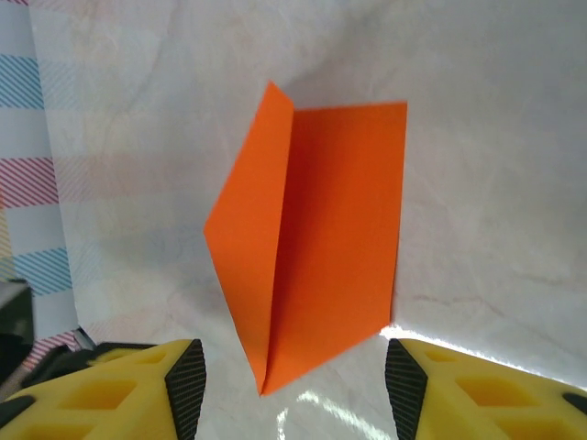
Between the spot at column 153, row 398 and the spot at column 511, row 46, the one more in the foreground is the spot at column 153, row 398.
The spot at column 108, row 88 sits 38.0 centimeters from the camera.
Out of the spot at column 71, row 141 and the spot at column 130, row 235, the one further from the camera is the spot at column 71, row 141.
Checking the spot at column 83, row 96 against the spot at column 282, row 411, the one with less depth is the spot at column 282, row 411.
